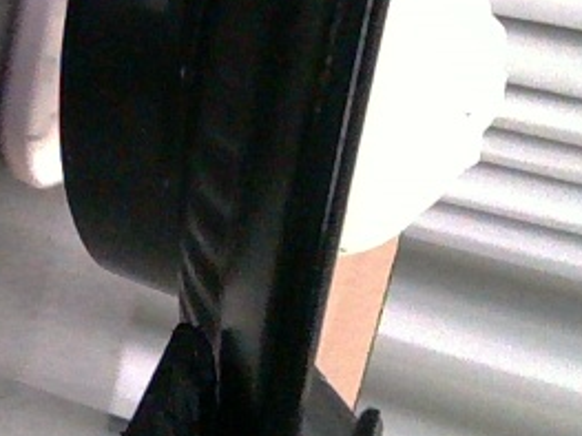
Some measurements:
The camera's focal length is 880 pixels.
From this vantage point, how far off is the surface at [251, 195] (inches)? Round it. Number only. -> 3
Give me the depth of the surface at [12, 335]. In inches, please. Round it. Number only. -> 15
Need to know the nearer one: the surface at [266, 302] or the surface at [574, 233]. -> surface at [266, 302]
